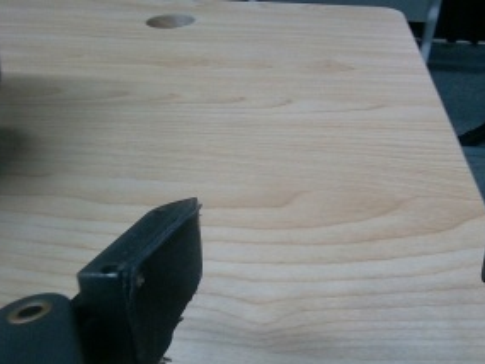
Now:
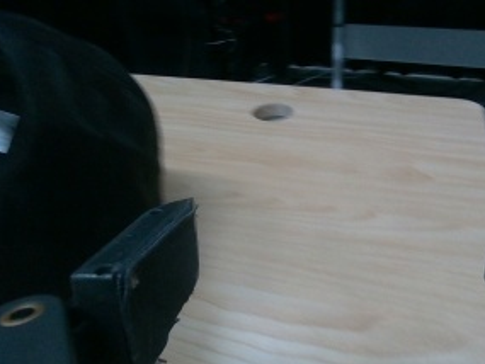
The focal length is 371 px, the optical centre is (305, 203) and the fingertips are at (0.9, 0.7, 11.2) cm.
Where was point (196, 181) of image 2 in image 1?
[70, 83]
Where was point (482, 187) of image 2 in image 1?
[409, 73]
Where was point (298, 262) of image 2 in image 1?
[202, 150]
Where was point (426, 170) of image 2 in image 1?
[347, 63]
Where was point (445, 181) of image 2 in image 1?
[369, 70]
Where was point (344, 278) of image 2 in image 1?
[259, 159]
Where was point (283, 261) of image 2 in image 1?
[183, 150]
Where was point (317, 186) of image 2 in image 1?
[224, 81]
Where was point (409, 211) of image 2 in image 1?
[331, 96]
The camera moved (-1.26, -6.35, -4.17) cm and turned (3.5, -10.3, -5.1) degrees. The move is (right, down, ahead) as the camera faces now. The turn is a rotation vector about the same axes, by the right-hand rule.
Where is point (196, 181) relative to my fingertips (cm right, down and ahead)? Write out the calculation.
Same point in image 1: (70, 83)
Lens distortion: small
With the camera's turn undone = (70, 83) rotated by (-3.5, 10.3, 5.1) degrees = (167, 101)
Parallax in y = 101 − 181 = -80 px
Pixels from centre = 101 − 203 = -102 px
Depth = (focal length × move down − pixels from centre × move ahead) ÷ parallax = (371 × (-6.35) − (-102) × (-4.17)) ÷ (-80) = (-2355.85 − 425.34) ÷ (-80) = -2781.19 ÷ (-80) = 34.8 cm
Right of the camera = (x − centre x) × depth ÷ focal length = (196 − 305) × 34.8 ÷ 371 = -10.2 cm
Down from the camera = (y − centre y) × depth ÷ focal length = (181 − 203) × 34.8 ÷ 371 = -2.1 cm
From the fingertips = (right, down, depth) − fingertips = (-10.2, -2.1, 34.8) − (0.9, 0.7, 11.2) = (-11.1, -2.8, 23.6) cm
Would the fingertips close on that exact spot? no
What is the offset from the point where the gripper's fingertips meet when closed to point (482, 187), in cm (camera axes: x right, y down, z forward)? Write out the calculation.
Same point in image 1: (409, 73)
Lens distortion: small
With the camera's turn undone = (409, 73) rotated by (-3.5, 10.3, 5.1) degrees = (494, 103)
Parallax in y = 103 − 187 = -84 px
Pixels from centre = 103 − 203 = -100 px
Depth = (focal length × move down − pixels from centre × move ahead) ÷ parallax = (371 × (-6.35) − (-100) × (-4.17)) ÷ (-84) = (-2355.85 − 417) ÷ (-84) = -2772.85 ÷ (-84) = 33.0 cm
Right of the camera = (x − centre x) × depth ÷ focal length = (482 − 305) × 33.0 ÷ 371 = 15.7 cm
Down from the camera = (y − centre y) × depth ÷ focal length = (187 − 203) × 33.0 ÷ 371 = -1.4 cm
From the fingertips = (right, down, depth) − fingertips = (15.7, -1.4, 33.0) − (0.9, 0.7, 11.2) = (14.8, -2.1, 21.8) cm
Would the fingertips close on that exact spot? no
